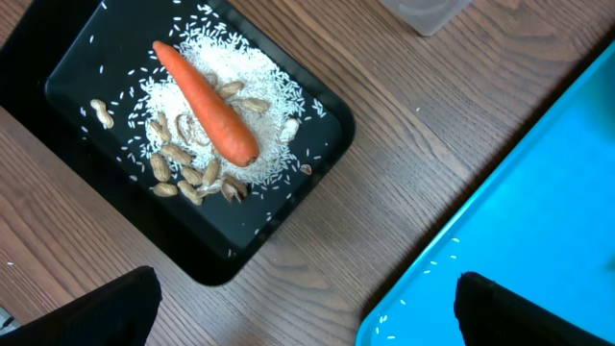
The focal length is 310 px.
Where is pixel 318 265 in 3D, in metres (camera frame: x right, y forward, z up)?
(0.009, 0.282, -0.083)

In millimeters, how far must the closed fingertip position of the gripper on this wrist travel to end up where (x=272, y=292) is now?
211

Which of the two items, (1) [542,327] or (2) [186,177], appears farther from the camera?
(2) [186,177]

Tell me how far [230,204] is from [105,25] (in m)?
0.197

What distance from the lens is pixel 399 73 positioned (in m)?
0.260

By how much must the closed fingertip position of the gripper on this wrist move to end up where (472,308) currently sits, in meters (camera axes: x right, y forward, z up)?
(0.047, -0.008, -0.004)

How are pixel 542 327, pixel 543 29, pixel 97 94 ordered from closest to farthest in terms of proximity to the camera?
pixel 542 327
pixel 543 29
pixel 97 94

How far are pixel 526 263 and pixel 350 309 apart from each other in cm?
15.4

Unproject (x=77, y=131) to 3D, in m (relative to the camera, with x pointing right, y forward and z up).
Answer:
(-0.216, 0.289, 0.040)

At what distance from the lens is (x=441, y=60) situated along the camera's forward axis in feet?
0.839

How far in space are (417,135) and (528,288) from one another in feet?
0.525

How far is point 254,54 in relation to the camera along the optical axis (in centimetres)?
26.5

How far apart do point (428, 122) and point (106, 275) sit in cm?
33.4

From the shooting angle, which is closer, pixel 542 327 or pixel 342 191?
pixel 542 327

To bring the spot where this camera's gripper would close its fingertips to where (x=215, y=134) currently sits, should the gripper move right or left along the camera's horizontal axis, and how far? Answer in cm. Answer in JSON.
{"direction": "left", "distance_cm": 7.0}

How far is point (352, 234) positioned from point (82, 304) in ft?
0.748

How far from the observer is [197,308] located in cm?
29.8

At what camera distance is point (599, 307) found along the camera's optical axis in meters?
0.256

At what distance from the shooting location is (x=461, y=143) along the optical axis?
260 mm

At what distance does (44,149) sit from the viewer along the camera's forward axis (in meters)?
0.296

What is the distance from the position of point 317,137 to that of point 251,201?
0.081 meters

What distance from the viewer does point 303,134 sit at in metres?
0.268

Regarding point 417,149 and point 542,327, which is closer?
point 542,327

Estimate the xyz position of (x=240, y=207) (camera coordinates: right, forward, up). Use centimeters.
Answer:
(-6.1, 28.0, -3.0)

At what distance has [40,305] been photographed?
12.38 inches

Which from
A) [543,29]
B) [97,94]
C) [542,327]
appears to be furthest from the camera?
[97,94]

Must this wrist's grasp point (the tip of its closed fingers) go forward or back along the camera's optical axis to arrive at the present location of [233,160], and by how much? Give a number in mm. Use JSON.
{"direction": "forward", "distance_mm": 144}
